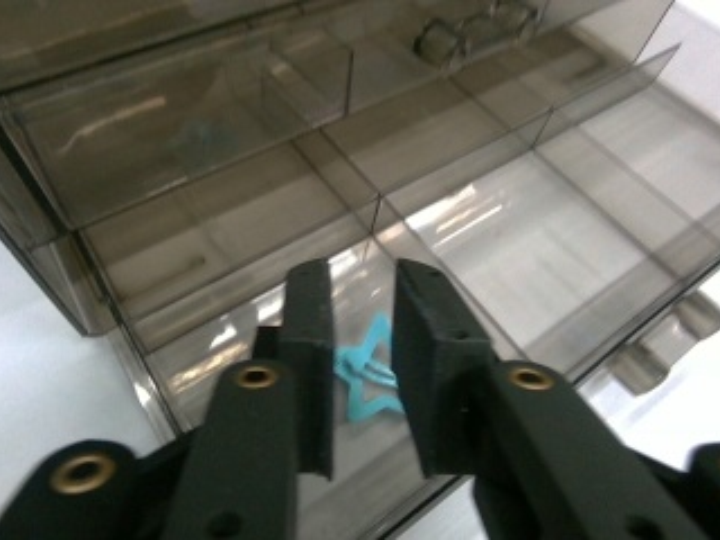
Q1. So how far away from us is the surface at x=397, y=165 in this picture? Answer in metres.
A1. 0.173

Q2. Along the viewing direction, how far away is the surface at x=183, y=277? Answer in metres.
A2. 0.141

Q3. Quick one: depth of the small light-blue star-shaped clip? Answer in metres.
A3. 0.127

